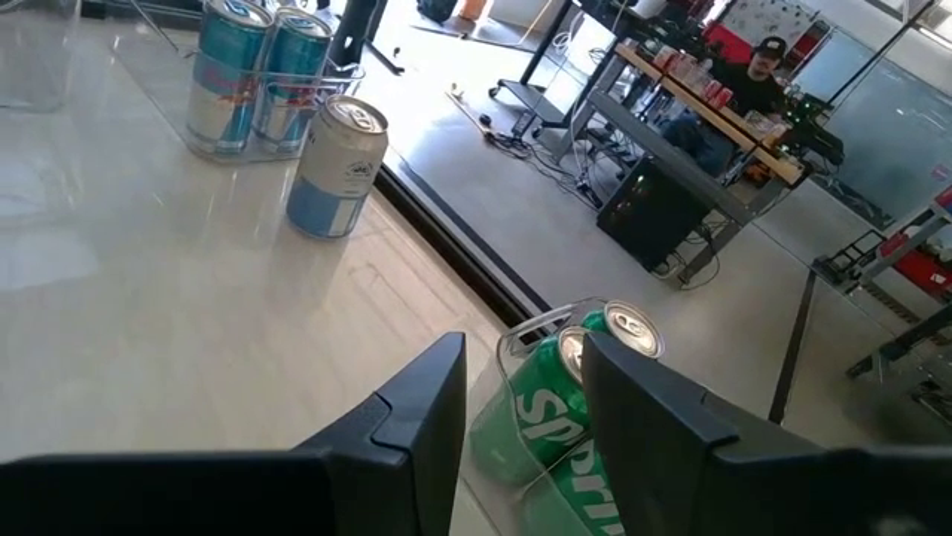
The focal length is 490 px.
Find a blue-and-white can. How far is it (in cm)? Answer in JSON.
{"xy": [345, 143], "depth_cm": 39.4}
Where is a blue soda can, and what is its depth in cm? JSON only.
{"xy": [216, 99], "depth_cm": 43.2}
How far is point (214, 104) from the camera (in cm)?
43.5
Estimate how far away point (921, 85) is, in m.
4.152
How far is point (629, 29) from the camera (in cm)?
239.6
